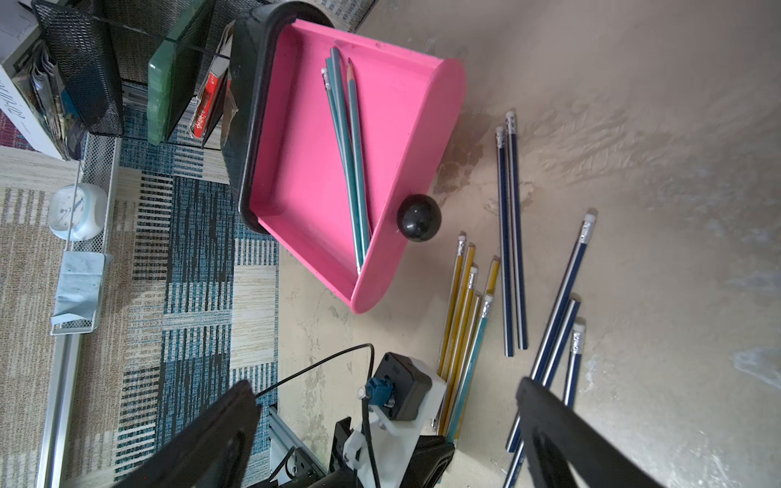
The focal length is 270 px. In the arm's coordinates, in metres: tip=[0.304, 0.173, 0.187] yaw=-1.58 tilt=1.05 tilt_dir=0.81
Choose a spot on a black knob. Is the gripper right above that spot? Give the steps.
Black knob: at (419, 217)
Where the gripper would land: (574, 344)
Error right in the image ≈ -0.046 m
Error up in the image ≈ 0.079 m
Image right, in the arm's axes = (cos(yaw), sin(yaw)) = (cos(-1.58), sin(-1.58)) = (-0.009, -1.000)
Image up, in the arm's axes = (-sin(yaw), cos(yaw)) = (1.000, -0.009)
Move = error right × image right + error up × image up = -0.046 × (-0.009, -1.000) + 0.079 × (1.000, -0.009) = (0.079, 0.045) m
Goal = tip + move = (0.304, 0.173) + (0.079, 0.045) = (0.383, 0.218) m
Length of the move = √(0.079² + 0.045²) = 0.091 m
Lined up (within 0.02 m)? 0.091 ≥ 0.02, so no
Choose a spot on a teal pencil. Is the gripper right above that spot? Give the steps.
Teal pencil: at (351, 73)
Where the gripper would land: (574, 344)
Error right in the image ≈ -0.099 m
Error up in the image ≈ 0.200 m
Image right, in the arm's axes = (cos(yaw), sin(yaw)) = (cos(-1.58), sin(-1.58)) = (-0.009, -1.000)
Image up, in the arm's axes = (-sin(yaw), cos(yaw)) = (1.000, -0.009)
Move = error right × image right + error up × image up = -0.099 × (-0.009, -1.000) + 0.200 × (1.000, -0.009) = (0.201, 0.097) m
Goal = tip + move = (0.304, 0.173) + (0.201, 0.097) = (0.505, 0.270) m
Length of the move = √(0.201² + 0.097²) = 0.223 m
Lined up (within 0.02 m)? 0.223 ≥ 0.02, so no
